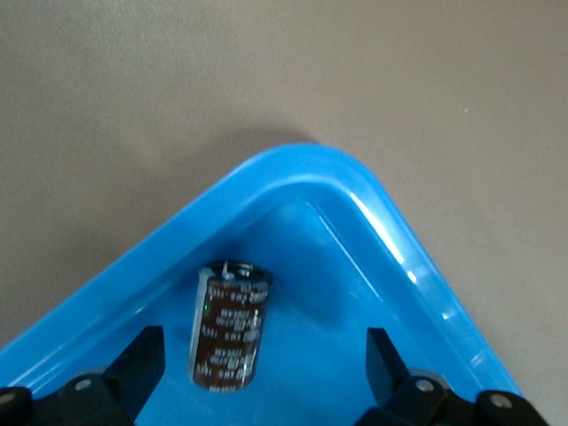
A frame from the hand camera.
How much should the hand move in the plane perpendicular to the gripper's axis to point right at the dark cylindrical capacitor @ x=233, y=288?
0.4 inches to the left and 1.5 inches up should do it.
